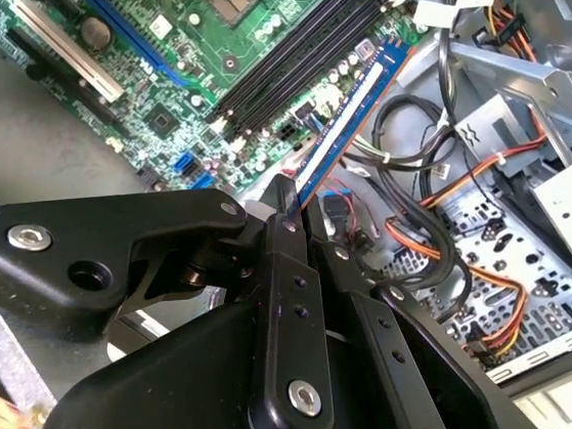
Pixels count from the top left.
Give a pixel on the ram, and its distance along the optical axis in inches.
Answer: (350, 117), 5.8 in
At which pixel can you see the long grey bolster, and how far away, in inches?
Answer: no long grey bolster in this image
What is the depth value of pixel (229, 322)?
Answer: 3.2 in
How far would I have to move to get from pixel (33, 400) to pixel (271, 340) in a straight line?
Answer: 1.5 in
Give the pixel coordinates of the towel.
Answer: can't see any towel
